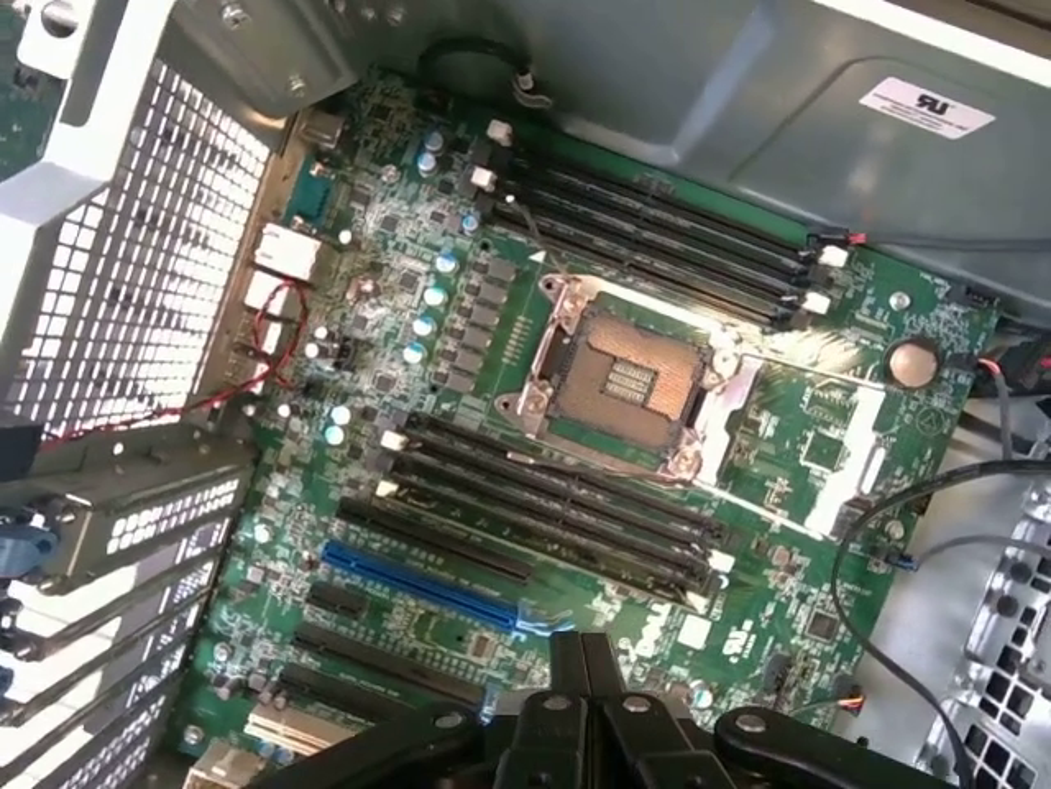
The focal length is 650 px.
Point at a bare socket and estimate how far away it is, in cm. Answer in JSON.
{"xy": [631, 382], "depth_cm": 28.4}
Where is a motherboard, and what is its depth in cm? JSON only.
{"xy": [409, 329], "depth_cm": 28.6}
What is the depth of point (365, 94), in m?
0.282
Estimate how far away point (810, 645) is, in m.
0.289
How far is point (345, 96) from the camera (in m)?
0.270
